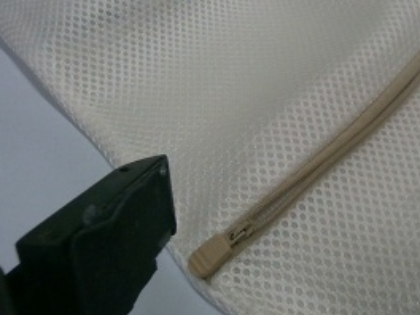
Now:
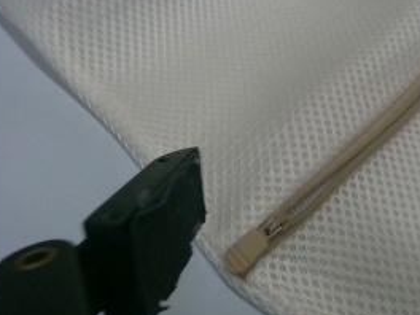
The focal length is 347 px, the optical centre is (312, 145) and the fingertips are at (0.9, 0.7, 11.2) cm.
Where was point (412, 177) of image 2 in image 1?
[379, 182]
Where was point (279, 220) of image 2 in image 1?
[242, 225]
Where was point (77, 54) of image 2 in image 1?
[72, 81]
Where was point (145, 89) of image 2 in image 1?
[132, 110]
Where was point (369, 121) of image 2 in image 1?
[337, 131]
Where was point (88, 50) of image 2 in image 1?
[82, 76]
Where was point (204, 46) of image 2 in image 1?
[188, 69]
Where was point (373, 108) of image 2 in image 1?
[340, 118]
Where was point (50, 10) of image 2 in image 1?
[49, 42]
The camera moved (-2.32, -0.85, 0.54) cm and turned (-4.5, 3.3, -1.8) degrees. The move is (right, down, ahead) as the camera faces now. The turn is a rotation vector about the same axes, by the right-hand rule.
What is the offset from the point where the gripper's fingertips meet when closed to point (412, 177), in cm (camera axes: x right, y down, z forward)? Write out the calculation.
Same point in image 1: (379, 182)
Lens distortion: small
Without the rotation = (379, 182) rotated by (4.5, -3.3, 1.8) degrees = (357, 156)
Shift in x = 357 - 412 = -55 px
Pixels from centre = 357 - 312 = 45 px
Depth = (focal length * move right - pixels from centre * move ahead) / shift = (347 * (-2.32) - 45 * 0.54) / (-55) = (-805.04 - 24.3) / (-55) = -829.34 / (-55) = 15.1 cm
Right of the camera = (x - centre x) * depth / focal length = (412 - 312) * 15.1 / 347 = 4.4 cm
Down from the camera = (y - centre y) * depth / focal length = (177 - 145) * 15.1 / 347 = 1.4 cm
From the fingertips = (right, down, depth) - fingertips = (4.4, 1.4, 15.1) - (0.9, 0.7, 11.2) = (3.5, 0.7, 3.9) cm
Would the fingertips close on that exact spot? no
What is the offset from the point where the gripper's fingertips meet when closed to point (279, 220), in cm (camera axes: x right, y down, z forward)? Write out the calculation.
Same point in image 1: (242, 225)
Lens distortion: small
Without the rotation = (242, 225) rotated by (4.5, -3.3, 1.8) degrees = (220, 195)
Shift in x = 220 - 279 = -59 px
Pixels from centre = 220 - 312 = -92 px
Depth = (focal length * move right - pixels from centre * move ahead) / shift = (347 * (-2.32) - (-92) * 0.54) / (-59) = (-805.04 - (-49.68)) / (-59) = -755.36 / (-59) = 12.8 cm
Right of the camera = (x - centre x) * depth / focal length = (279 - 312) * 12.8 / 347 = -1.2 cm
Down from the camera = (y - centre y) * depth / focal length = (220 - 145) * 12.8 / 347 = 2.8 cm
From the fingertips = (right, down, depth) - fingertips = (-1.2, 2.8, 12.8) - (0.9, 0.7, 11.2) = (-2.1, 2.1, 1.6) cm
Would the fingertips close on that exact spot? no
